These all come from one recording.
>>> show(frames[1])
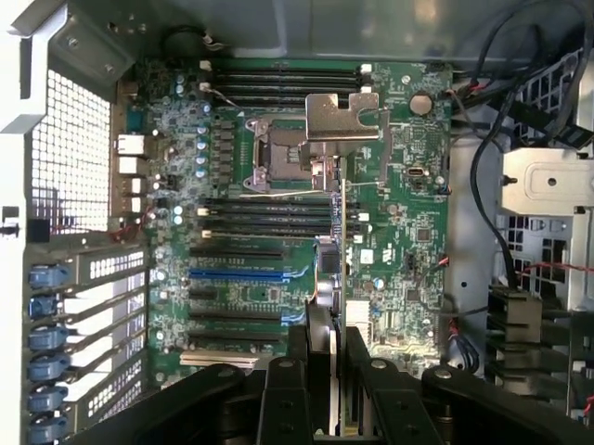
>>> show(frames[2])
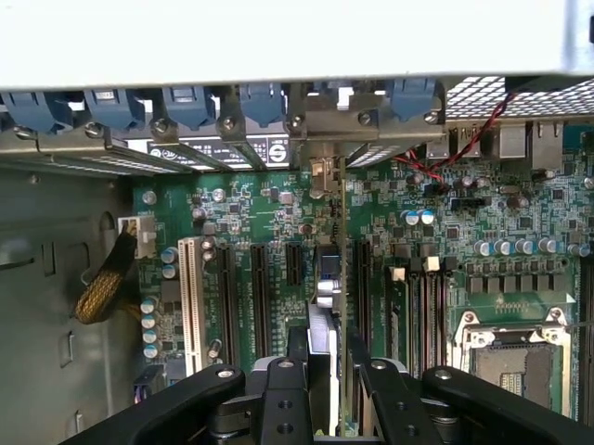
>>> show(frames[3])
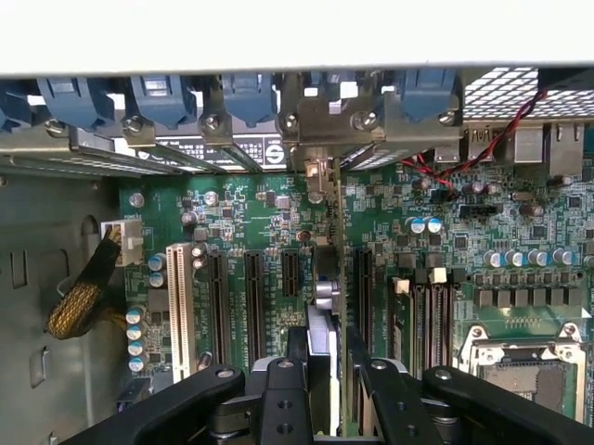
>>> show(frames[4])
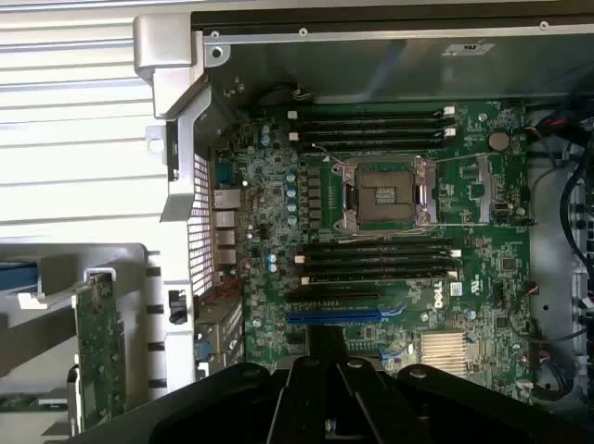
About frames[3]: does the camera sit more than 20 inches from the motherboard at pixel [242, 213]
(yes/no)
No

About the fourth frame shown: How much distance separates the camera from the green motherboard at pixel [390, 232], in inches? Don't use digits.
Fourteen inches

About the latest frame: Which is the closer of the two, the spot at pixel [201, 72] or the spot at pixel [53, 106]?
The spot at pixel [201, 72]

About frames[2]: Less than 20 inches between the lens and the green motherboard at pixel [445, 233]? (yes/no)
Yes

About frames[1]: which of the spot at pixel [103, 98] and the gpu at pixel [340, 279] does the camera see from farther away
The spot at pixel [103, 98]

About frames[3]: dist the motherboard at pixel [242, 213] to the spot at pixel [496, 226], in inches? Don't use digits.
Six inches

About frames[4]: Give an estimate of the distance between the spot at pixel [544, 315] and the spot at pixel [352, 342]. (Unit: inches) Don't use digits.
Eight inches

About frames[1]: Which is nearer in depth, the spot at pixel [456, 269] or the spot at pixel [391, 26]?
The spot at pixel [391, 26]

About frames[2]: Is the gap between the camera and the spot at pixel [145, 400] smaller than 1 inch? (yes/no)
No

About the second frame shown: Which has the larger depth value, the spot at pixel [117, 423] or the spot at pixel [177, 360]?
The spot at pixel [177, 360]

